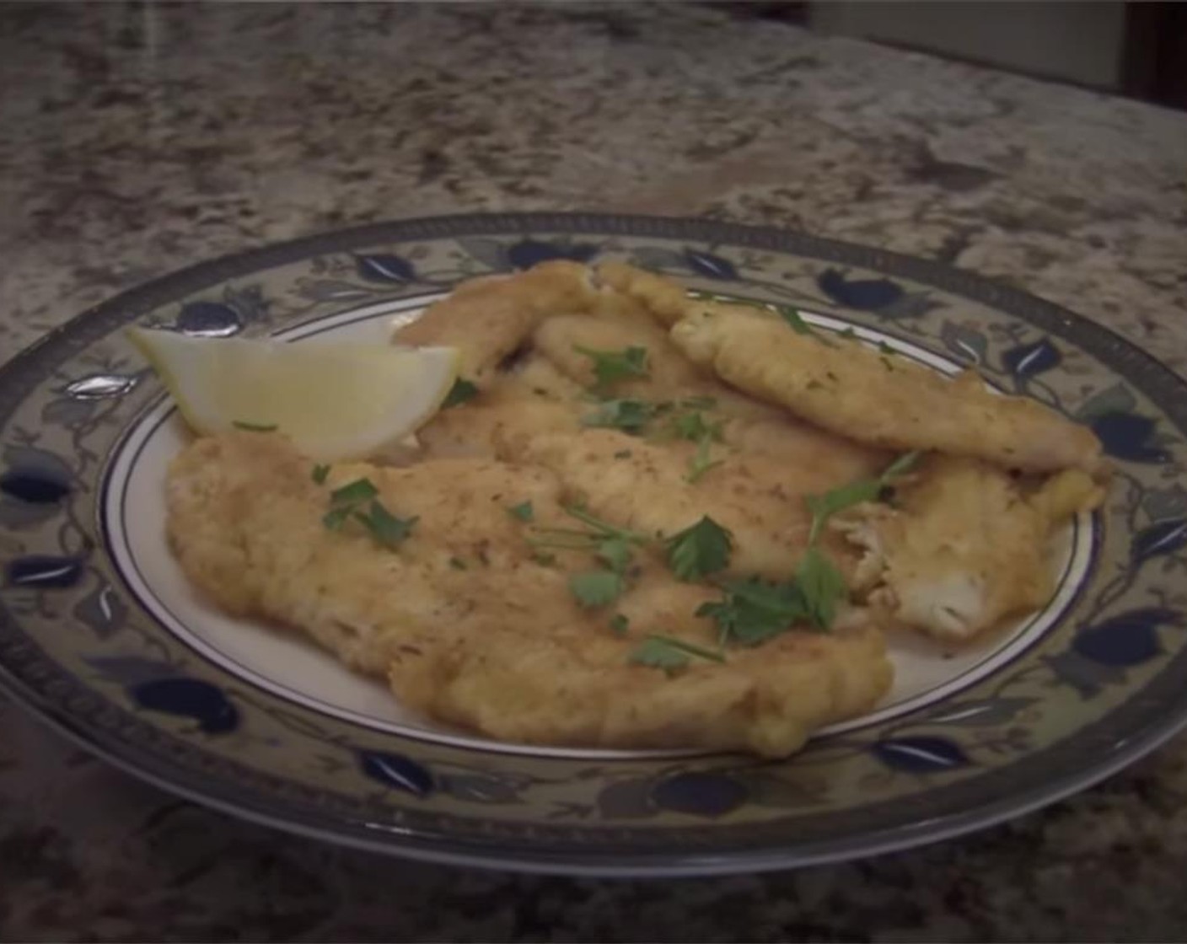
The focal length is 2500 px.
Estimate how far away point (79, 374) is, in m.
0.611
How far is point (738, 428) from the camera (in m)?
0.601
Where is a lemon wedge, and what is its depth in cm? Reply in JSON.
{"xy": [302, 387], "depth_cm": 61.5}
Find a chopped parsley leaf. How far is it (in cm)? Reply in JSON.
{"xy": [755, 610], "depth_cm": 52.6}
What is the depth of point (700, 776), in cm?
48.1
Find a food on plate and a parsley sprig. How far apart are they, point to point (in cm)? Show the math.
Food on plate: at (645, 519), depth: about 56.2 cm
Parsley sprig: at (811, 581), depth: about 53.3 cm
Offset across the image: about 3.7 cm
Depth offset = 56.2 - 53.3 = 2.9 cm
Straight-line distance = sqrt(offset across the image^2 + depth offset^2) = sqrt(3.7^2 + 2.9^2) = 4.7 cm
